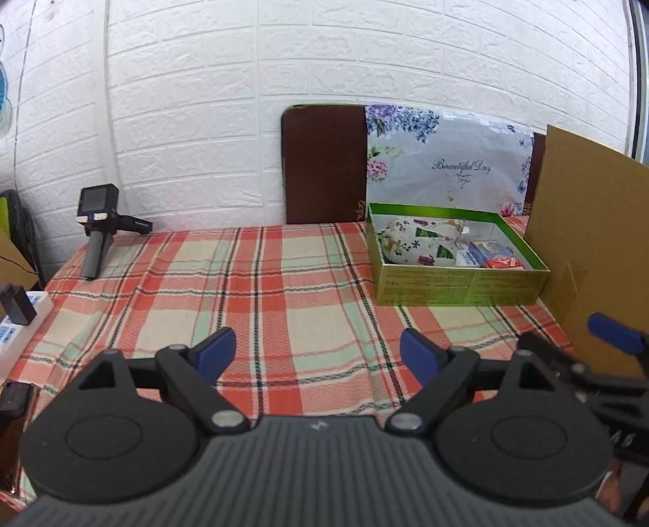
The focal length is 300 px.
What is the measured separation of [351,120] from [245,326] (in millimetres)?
431

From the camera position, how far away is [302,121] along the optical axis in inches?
21.39

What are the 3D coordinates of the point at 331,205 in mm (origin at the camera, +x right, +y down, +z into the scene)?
(32, -118, 635)

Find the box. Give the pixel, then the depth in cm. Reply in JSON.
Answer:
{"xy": [458, 280], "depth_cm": 37.8}

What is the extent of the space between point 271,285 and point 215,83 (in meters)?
0.40

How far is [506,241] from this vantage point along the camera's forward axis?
0.50m

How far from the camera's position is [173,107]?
0.50 meters

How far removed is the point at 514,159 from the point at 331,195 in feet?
1.61

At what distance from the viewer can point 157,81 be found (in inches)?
18.22

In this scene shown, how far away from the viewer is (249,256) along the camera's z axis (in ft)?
1.72

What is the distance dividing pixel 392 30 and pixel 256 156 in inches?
15.51

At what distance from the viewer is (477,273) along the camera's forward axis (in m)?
0.37

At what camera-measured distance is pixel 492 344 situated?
335 millimetres

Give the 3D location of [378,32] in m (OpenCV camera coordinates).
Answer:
(0.125, -0.461, 0.473)

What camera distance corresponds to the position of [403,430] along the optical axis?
5.7 centimetres

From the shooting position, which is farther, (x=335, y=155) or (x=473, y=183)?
(x=473, y=183)

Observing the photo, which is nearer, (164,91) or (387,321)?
(387,321)

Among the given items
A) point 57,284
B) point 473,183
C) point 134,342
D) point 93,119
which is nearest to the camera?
point 134,342
